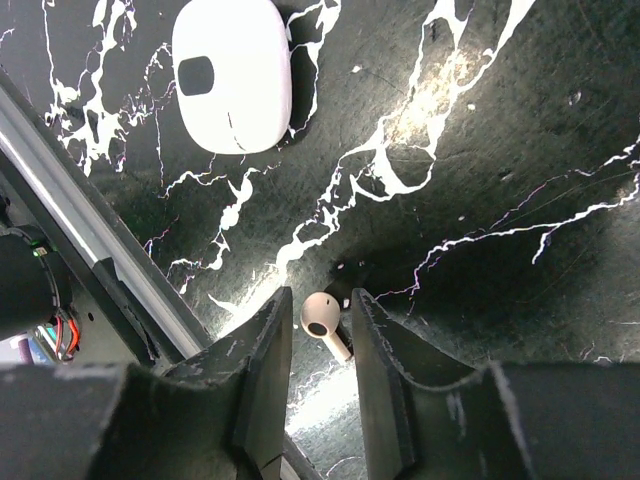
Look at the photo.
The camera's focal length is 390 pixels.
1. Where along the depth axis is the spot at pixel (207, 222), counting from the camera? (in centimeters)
18.4 centimeters.
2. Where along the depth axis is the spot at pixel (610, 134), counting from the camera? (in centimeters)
10.0 centimeters.
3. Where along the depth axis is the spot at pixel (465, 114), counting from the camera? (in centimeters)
11.6 centimeters.
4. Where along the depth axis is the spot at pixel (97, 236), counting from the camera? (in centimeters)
24.6 centimeters.
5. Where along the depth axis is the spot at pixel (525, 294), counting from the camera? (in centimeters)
12.1 centimeters.
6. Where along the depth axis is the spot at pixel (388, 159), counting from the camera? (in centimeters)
13.2 centimeters.
